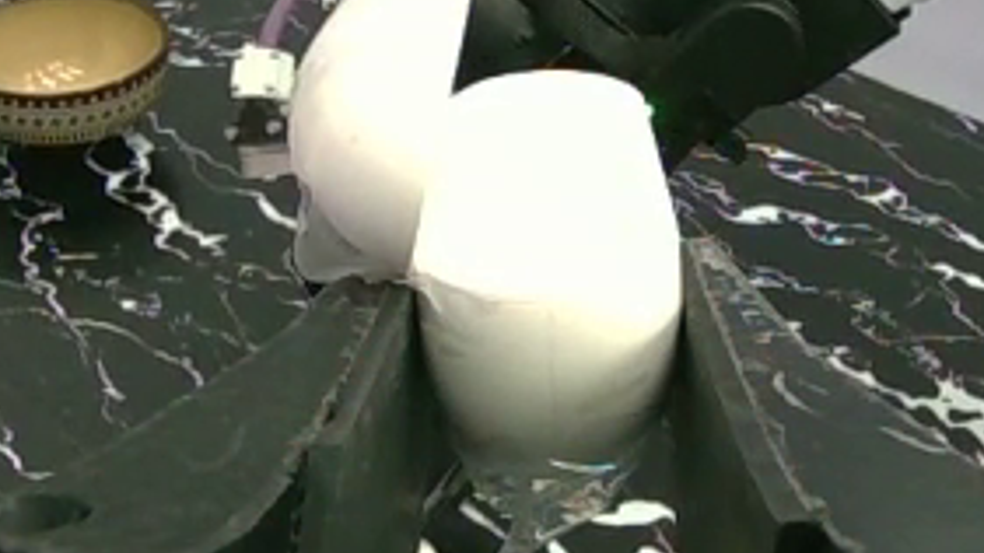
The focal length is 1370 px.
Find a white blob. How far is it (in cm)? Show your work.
Pixel: (548, 278)
Endpoints: (538, 75), (553, 460)
Size in pixels = √((553 - 538)² + (460 - 75)²) = 385 px
True size ≈ 3.6 cm
Depth = focal length × true size / size in pixels = 1370 × 3.6 / 385 = 12.8 cm
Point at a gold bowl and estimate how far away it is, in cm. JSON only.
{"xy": [57, 68], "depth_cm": 71.9}
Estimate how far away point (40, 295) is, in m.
0.623
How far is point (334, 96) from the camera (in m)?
0.125
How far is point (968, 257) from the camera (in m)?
0.715
